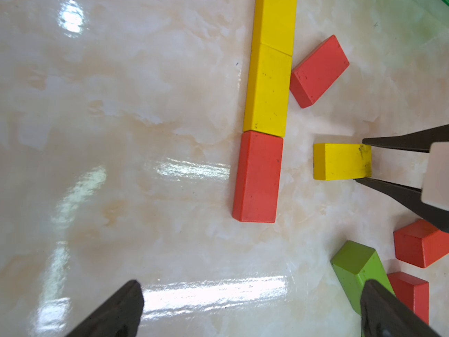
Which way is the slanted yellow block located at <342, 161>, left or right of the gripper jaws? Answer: right
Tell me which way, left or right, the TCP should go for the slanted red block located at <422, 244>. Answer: right
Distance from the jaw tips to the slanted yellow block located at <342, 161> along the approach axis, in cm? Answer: around 11.5 cm
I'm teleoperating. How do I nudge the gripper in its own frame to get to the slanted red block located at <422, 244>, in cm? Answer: right: 16.7 cm, down: 8.6 cm, forward: 10.7 cm
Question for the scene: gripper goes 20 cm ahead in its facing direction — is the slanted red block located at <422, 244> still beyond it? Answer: no
